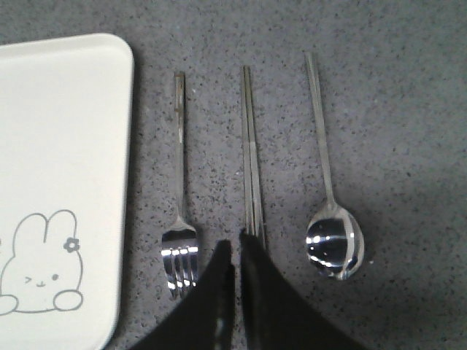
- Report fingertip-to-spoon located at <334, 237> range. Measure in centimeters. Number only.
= 13.8
